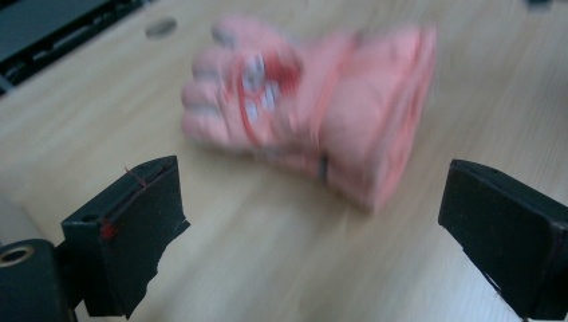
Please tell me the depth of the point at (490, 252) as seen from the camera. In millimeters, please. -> 73 millimeters
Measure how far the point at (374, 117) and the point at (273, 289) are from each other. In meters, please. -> 0.129 meters
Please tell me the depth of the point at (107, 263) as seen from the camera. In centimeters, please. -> 6.0 centimeters
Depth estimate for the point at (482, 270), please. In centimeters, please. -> 7.6 centimeters
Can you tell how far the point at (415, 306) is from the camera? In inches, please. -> 7.0 inches
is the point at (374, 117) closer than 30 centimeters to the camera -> yes
